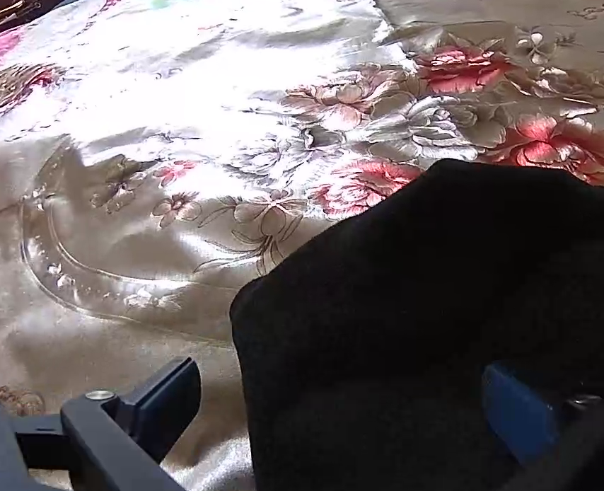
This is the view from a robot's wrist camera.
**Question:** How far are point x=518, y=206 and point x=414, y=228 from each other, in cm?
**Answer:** 4.3 cm

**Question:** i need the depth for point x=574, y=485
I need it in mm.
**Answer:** 65 mm

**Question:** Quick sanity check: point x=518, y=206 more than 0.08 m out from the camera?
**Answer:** yes

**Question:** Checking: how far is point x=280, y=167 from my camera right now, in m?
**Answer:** 0.381 m

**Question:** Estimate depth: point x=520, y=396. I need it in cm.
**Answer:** 11.4 cm

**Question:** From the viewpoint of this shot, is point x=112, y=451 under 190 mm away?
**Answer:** yes

